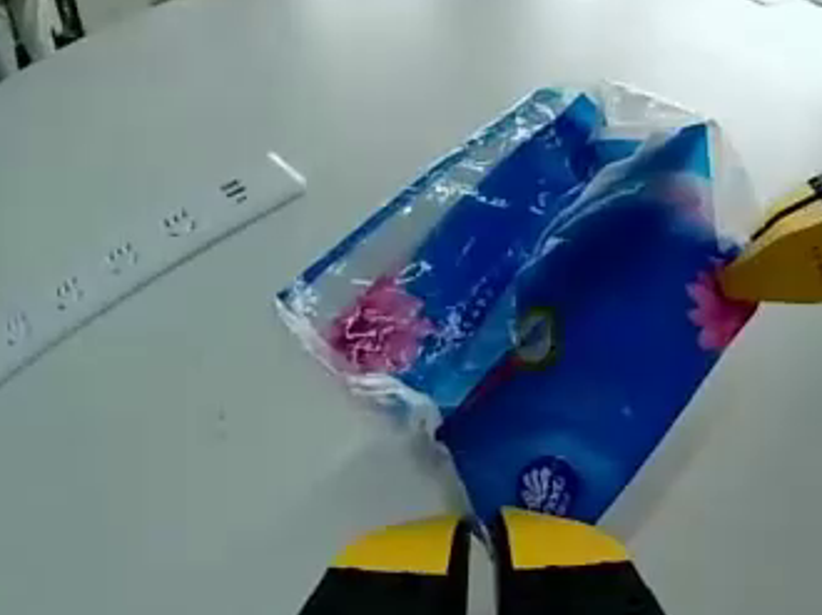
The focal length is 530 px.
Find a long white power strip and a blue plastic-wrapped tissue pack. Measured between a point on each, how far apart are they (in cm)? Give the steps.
Long white power strip: pixel (230, 200), depth ≈ 30.0 cm
Blue plastic-wrapped tissue pack: pixel (524, 305), depth ≈ 13.7 cm
Gap across the image ≈ 17.7 cm
Depth gap = 30.0 − 13.7 = 16.3 cm
Straight-line distance = √(gap across the image² + depth gap²) = √(17.7² + 16.3²) = 24.1 cm
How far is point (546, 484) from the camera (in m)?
0.126
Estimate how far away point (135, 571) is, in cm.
15.1
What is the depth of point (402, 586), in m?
0.078
